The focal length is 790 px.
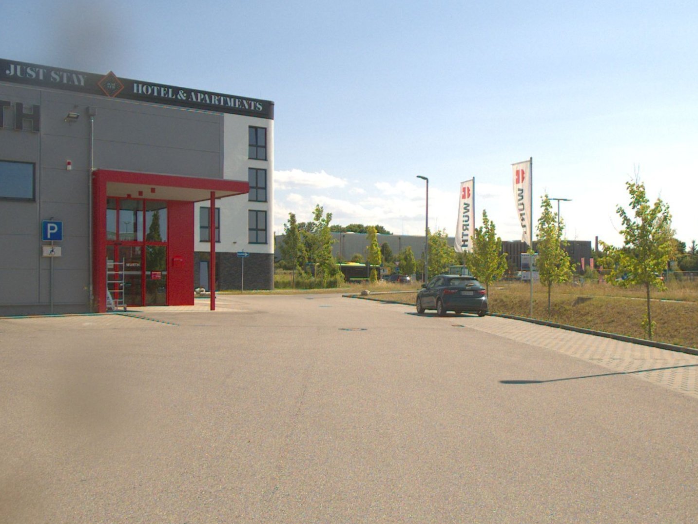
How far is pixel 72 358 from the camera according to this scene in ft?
44.8

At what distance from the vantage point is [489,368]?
12.3 meters

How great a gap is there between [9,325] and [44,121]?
7.08 metres

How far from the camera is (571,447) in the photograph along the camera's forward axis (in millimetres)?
6893

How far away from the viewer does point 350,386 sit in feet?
34.2

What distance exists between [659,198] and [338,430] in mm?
22221

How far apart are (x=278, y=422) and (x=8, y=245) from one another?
750 inches

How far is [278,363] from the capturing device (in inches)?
512

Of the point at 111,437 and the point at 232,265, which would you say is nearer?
the point at 111,437

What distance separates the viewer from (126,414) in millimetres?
8403

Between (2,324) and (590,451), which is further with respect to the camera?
(2,324)

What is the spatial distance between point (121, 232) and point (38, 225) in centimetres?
571

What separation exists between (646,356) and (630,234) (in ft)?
41.6

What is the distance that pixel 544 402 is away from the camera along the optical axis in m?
9.08

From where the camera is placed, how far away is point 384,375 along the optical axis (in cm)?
1147

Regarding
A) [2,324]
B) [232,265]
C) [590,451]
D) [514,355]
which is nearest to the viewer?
[590,451]

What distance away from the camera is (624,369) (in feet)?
40.7

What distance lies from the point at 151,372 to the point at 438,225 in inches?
1431

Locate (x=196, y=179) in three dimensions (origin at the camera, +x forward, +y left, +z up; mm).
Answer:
(27100, 5219, 2676)

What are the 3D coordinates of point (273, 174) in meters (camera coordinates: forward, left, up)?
(63.86, 6.12, 6.76)

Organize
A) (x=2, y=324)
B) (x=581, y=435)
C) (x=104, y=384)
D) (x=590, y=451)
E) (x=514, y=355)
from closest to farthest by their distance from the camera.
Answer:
(x=590, y=451)
(x=581, y=435)
(x=104, y=384)
(x=514, y=355)
(x=2, y=324)

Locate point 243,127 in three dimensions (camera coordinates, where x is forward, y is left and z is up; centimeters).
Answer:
(6232, 830, 1013)

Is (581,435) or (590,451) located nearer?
(590,451)
